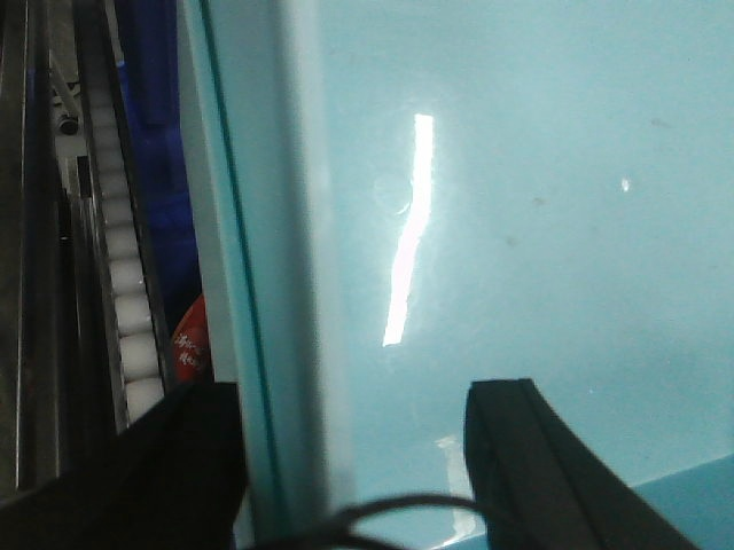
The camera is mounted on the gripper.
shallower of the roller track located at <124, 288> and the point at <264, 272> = point at <264, 272>
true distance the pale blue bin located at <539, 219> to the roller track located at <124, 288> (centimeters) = 31.7
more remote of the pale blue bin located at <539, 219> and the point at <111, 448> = pale blue bin located at <539, 219>
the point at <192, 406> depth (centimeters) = 9.2
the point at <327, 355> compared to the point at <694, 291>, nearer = point at <327, 355>
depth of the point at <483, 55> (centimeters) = 20.0
